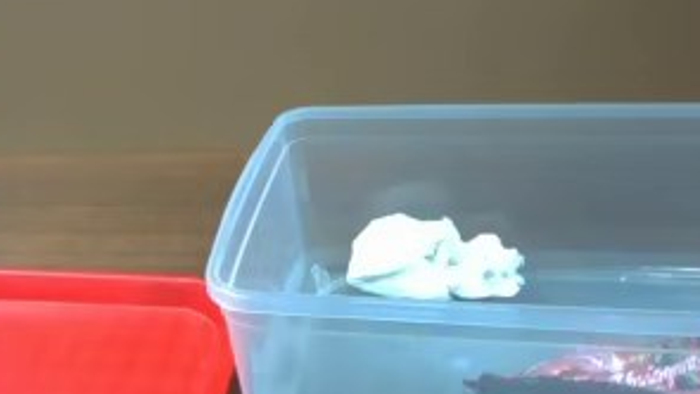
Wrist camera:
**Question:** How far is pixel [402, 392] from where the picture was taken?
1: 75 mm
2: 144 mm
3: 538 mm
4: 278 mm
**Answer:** 4

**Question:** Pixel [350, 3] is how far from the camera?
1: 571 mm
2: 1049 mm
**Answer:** 1

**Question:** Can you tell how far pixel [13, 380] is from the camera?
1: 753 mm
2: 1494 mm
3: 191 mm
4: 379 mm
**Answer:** 4

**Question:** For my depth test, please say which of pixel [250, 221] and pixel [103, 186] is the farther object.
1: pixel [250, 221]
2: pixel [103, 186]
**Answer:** 2

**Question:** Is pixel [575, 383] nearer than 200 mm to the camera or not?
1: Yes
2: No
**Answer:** 2

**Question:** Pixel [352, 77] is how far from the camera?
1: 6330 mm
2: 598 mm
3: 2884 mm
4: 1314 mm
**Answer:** 2

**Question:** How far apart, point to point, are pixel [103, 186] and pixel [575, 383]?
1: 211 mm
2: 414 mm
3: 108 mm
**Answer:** 2

